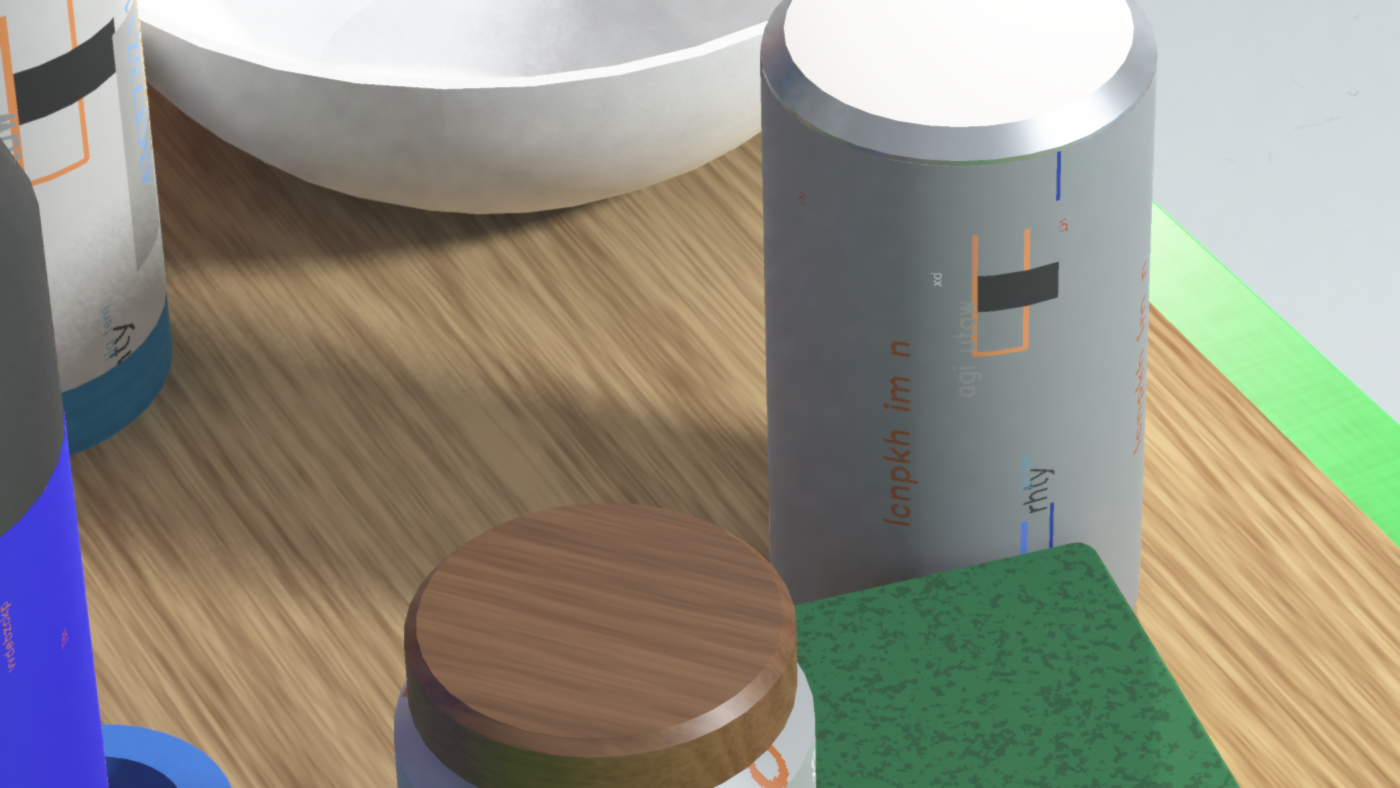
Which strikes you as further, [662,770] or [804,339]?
[804,339]

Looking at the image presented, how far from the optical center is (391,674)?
0.97 m

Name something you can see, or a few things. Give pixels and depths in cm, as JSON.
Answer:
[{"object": "can", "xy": [954, 284], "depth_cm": 90.0}]

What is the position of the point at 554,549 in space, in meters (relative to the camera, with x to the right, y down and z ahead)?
(-0.022, 0.024, 0.835)

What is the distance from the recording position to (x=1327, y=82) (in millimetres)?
2301

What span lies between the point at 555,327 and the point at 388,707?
4.49 inches

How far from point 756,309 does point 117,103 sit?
137 millimetres

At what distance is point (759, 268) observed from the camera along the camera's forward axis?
3.489 feet

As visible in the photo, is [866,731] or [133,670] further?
[133,670]

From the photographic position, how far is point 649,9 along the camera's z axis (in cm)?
112.9

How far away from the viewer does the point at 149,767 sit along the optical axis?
92.3 centimetres

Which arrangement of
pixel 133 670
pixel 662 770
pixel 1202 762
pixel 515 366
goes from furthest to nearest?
pixel 515 366, pixel 133 670, pixel 1202 762, pixel 662 770

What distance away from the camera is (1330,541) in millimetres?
993

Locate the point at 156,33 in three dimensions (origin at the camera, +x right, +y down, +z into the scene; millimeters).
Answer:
(-102, -67, 1023)

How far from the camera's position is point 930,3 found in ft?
3.00

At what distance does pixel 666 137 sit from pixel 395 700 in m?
0.13

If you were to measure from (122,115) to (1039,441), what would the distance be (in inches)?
7.33

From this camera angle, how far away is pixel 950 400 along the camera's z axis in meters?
0.92
